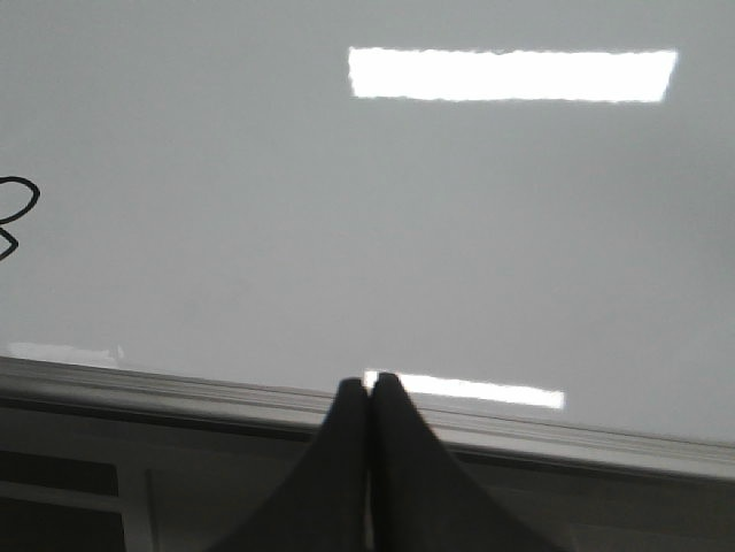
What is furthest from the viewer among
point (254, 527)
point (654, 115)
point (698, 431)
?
point (654, 115)

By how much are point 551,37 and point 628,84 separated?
0.172 ft

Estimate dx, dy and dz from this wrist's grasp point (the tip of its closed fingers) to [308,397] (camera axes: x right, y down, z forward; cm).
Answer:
(-3.5, 3.9, 18.2)

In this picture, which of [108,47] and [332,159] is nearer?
[332,159]

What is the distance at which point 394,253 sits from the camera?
315 mm

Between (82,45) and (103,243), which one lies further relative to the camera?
(82,45)

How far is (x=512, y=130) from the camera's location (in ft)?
1.070

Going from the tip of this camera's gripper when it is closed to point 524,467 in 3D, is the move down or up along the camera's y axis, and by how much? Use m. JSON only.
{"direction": "down", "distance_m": 0.072}

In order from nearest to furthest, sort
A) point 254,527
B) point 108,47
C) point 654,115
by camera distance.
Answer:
point 254,527 → point 654,115 → point 108,47

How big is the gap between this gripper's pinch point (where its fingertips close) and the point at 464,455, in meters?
0.192

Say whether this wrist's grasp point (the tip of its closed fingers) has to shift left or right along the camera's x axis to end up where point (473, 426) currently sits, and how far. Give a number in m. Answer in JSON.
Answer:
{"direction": "right", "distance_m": 0.052}

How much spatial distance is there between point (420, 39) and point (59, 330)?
0.887 feet

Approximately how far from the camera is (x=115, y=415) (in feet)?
1.017

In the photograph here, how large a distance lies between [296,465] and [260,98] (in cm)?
29.9

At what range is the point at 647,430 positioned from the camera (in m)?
0.287

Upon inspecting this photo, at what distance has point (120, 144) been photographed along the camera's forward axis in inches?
13.57

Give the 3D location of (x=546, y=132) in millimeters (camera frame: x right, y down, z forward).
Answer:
(100, -75, 325)

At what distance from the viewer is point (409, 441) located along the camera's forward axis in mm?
87

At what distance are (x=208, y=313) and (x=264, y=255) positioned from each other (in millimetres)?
45

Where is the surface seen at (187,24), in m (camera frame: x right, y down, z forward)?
(-0.117, -0.152, 0.360)

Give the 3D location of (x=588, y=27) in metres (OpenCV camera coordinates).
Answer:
(0.128, -0.140, 0.335)

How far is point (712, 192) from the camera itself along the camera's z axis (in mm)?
310

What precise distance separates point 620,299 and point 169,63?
0.301 meters

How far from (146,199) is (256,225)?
0.069 meters

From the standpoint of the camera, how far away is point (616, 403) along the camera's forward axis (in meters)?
0.291

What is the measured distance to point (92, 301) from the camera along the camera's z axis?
32.2 cm

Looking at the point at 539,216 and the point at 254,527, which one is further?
the point at 539,216
